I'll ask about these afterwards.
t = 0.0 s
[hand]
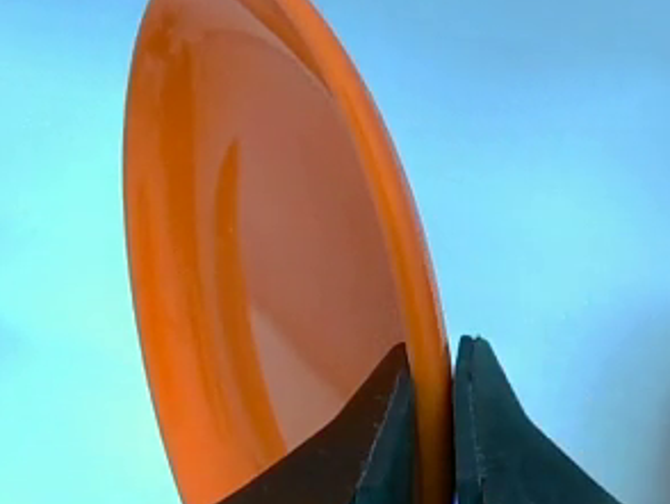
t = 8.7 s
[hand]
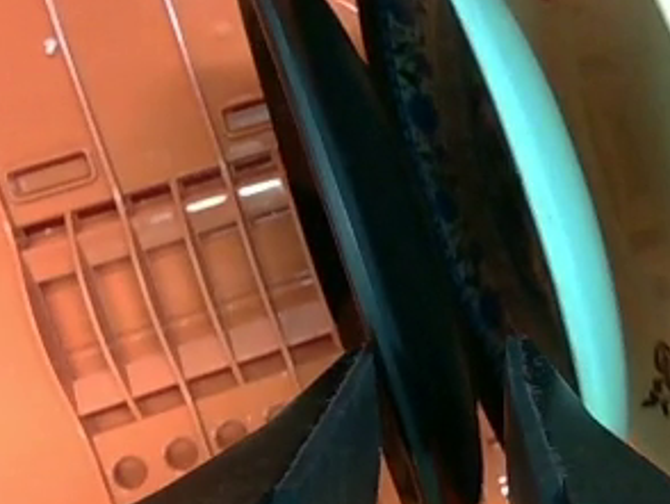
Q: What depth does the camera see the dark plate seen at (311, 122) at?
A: About 5.4 inches.
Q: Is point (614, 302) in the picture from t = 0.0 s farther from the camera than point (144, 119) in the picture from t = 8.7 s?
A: Yes.
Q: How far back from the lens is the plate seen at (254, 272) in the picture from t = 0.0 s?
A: About 8.9 inches.
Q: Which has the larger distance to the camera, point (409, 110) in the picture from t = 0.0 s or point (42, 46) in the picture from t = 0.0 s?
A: Point (42, 46) in the picture from t = 0.0 s.
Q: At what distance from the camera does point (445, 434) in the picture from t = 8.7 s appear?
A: About 5.7 inches.
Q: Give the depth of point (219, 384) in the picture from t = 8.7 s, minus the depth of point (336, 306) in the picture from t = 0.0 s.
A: 3.1 inches.
